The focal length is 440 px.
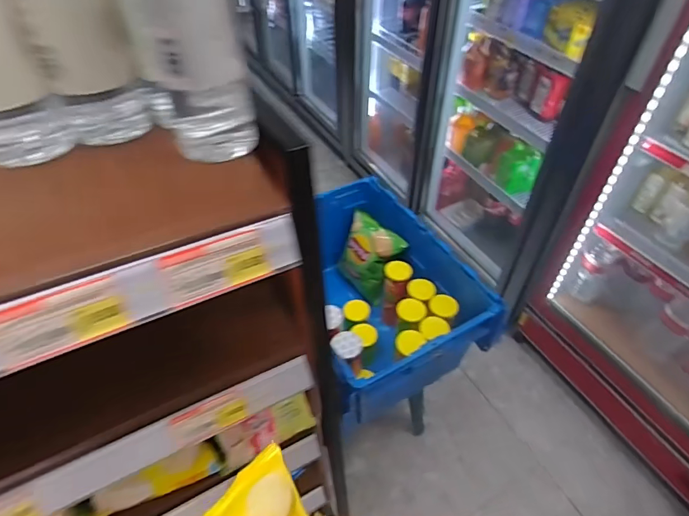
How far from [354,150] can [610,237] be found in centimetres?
140.3

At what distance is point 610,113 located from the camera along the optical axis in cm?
110.6

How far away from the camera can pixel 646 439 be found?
1.327 m

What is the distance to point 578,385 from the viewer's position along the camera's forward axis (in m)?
1.516

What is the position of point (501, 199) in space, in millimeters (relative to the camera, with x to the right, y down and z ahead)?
(631, -234, 1720)

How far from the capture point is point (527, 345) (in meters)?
1.634

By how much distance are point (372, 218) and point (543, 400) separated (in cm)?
94.8

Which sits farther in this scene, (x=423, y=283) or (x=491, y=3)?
(x=491, y=3)

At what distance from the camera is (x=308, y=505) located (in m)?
0.782

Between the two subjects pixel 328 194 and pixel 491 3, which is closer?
pixel 328 194

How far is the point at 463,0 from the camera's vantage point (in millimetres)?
1429

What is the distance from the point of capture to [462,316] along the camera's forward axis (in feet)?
3.552

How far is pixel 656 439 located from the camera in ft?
4.261

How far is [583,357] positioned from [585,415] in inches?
8.41

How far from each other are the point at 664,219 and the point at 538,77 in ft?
2.068

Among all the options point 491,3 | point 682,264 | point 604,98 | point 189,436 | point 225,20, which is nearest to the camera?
point 225,20

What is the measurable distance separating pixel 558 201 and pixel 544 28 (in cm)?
56.1

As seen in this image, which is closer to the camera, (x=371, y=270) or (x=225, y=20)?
(x=225, y=20)

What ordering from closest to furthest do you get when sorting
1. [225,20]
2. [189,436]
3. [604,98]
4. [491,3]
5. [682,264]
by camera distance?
1. [225,20]
2. [189,436]
3. [604,98]
4. [682,264]
5. [491,3]

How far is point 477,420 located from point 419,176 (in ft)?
3.313

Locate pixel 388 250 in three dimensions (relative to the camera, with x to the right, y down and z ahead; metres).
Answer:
(0.127, -0.022, 1.233)

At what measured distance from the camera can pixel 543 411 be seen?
5.130 ft

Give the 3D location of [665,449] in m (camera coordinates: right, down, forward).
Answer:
(0.982, 0.586, 1.279)
